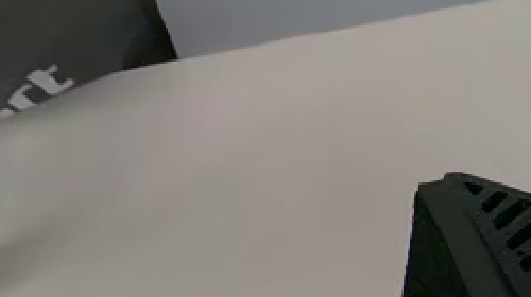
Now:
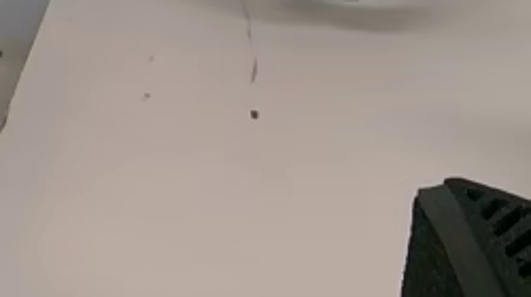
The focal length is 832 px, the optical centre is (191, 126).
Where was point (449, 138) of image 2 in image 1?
out of view
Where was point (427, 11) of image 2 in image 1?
[35, 239]
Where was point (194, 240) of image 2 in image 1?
out of view
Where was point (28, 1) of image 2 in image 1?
out of view
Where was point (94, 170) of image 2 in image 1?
out of view
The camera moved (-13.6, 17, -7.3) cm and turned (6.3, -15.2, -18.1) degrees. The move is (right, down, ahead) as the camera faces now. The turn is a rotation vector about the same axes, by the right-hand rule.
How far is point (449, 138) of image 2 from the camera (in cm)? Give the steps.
Same point in image 1: out of view, so can't triangulate
Estimated depth ≈ 43.4 cm
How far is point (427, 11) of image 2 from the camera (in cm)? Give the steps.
Same point in image 1: (35, 239)
Lens distortion: small
Corrected for the turn = (35, 239) rotated by (-6.3, 15.2, 18.1) degrees = (212, 310)
Disparity in y = 310 - 11 = 299 px
Pixels from centre = 310 - 126 = 184 px
Depth = (focal length · move down - pixels from centre · move ahead) / disparity = (832 · 17 - 184 · (-7.3)) / 299 = (14144 - (-1343.2)) / 299 = 15487.2 / 299 = 51.8 cm
